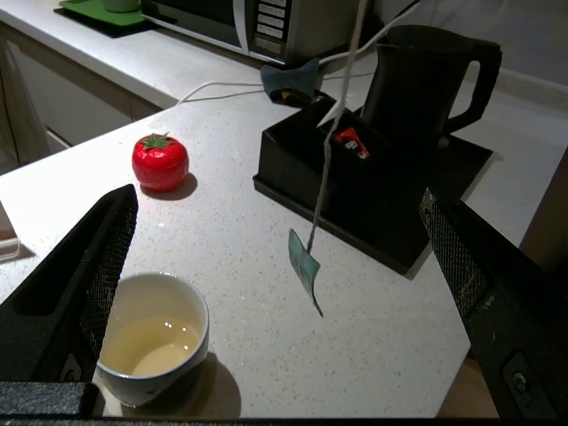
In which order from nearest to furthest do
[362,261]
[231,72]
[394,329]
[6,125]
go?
1. [394,329]
2. [362,261]
3. [231,72]
4. [6,125]

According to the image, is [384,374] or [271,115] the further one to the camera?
[271,115]

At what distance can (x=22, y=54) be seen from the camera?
112.3cm

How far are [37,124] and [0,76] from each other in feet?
0.697

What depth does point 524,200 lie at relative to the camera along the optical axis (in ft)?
1.979

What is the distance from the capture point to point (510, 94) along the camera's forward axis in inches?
35.09

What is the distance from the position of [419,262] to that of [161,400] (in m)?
0.336

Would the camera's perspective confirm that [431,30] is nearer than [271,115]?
Yes

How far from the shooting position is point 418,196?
56.3 centimetres

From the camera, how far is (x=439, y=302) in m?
0.446

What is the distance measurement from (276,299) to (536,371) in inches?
13.70

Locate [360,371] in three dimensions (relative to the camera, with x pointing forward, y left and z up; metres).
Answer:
(0.371, -0.072, -0.151)

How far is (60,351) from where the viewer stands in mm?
74

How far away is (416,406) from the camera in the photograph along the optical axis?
354 millimetres

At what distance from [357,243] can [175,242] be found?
0.222 meters

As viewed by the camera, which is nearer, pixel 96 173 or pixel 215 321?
pixel 215 321

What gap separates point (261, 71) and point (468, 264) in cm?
77.2

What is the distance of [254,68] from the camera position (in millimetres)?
865

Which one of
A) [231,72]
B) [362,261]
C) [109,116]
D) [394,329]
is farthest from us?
[109,116]

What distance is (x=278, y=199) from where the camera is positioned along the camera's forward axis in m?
0.528

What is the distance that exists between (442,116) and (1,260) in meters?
0.612

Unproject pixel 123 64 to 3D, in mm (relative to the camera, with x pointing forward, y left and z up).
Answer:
(827, 357, 330)

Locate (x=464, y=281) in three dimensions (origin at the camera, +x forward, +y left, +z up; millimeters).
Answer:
(105, -47, -18)
